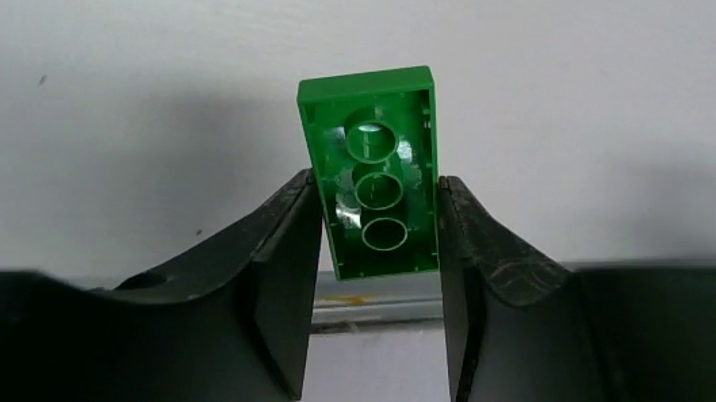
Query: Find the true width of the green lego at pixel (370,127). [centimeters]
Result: Around 3.1 centimeters
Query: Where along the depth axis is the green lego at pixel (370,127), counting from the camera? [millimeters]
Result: Around 134 millimeters
